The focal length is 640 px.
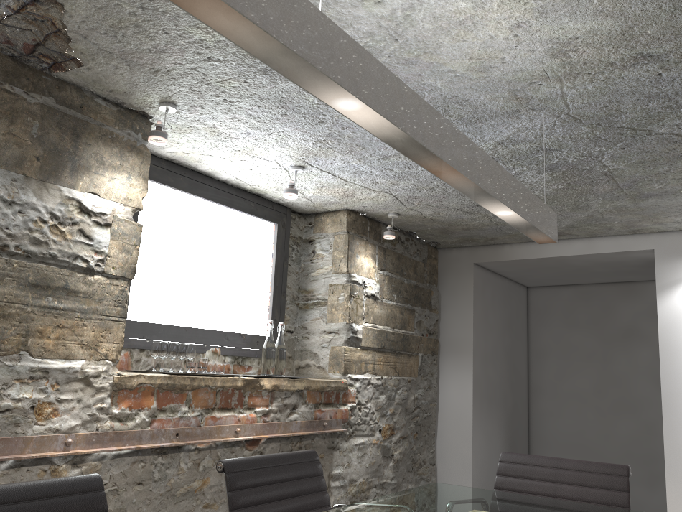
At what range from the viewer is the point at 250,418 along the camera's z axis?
3.14 metres

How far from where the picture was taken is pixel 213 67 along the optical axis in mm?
2256

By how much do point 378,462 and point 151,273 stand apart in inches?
77.2

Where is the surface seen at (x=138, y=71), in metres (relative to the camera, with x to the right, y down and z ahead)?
(-0.73, -0.67, 2.31)

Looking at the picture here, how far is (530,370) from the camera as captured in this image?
19.6 feet

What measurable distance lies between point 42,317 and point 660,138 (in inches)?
101

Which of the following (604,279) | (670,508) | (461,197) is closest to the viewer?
(461,197)

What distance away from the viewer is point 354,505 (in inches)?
77.9

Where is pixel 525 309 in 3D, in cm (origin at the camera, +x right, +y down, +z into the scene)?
(176, 51, 604)

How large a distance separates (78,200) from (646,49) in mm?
2046

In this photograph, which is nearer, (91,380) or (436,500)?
(436,500)

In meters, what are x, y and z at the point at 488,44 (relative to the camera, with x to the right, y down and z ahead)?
(0.47, -0.67, 2.01)

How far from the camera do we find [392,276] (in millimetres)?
4475

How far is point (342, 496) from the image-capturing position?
3.75 meters

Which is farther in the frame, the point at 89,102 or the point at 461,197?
the point at 461,197

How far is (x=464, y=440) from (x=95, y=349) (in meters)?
3.17

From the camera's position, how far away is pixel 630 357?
5.51m

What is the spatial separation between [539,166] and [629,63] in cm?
105

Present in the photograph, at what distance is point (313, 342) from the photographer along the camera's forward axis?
4038 mm

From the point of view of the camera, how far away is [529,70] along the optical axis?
2161 millimetres

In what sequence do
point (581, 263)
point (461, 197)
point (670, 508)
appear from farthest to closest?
point (581, 263)
point (670, 508)
point (461, 197)

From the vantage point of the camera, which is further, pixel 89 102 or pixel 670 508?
pixel 670 508

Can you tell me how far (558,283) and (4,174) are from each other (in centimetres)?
485
